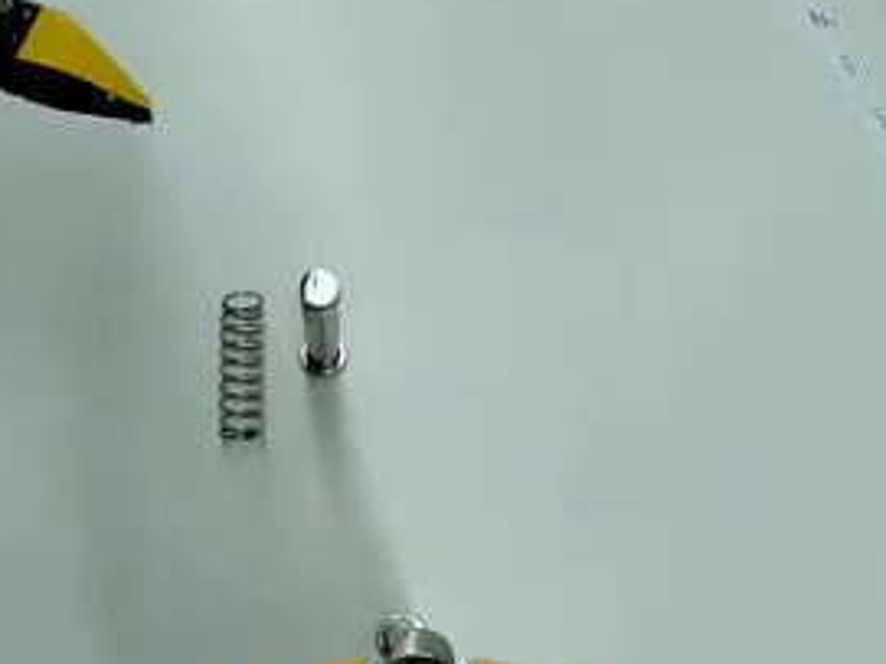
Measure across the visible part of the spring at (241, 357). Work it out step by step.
Real size ≈ 5.4 cm
Edge pixels: (241, 292), (241, 439)
Size in the image = 439 - 292 = 147 px
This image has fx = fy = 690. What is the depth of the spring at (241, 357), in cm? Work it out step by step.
Depth = focal length × real size / size in the image = 690 × 5.4 / 147 = 25.3 cm
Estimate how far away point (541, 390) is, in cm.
25.0
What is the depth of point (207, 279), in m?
0.252
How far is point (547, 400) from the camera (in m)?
0.249
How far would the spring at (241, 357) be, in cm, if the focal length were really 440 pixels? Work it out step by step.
Depth = focal length × real size / size in the image = 440 × 5.4 / 147 = 16.2 cm
